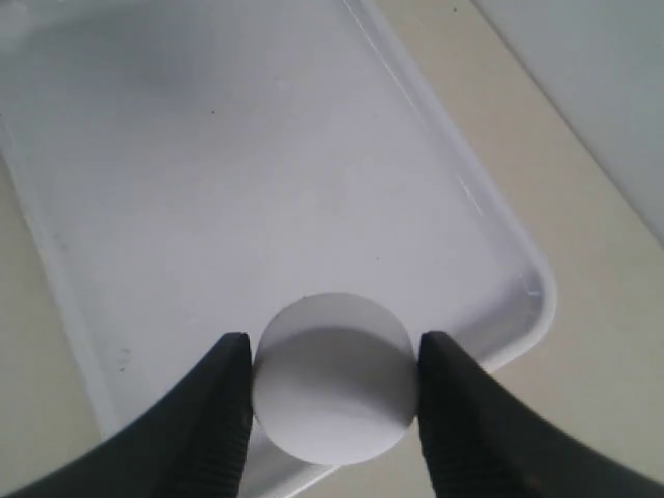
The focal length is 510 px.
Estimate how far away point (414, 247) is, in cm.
24.5
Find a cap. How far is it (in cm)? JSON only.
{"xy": [334, 376], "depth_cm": 10.0}
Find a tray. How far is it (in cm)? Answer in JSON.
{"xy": [258, 157], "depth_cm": 25.1}
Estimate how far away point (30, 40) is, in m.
0.256
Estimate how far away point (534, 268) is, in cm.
24.8
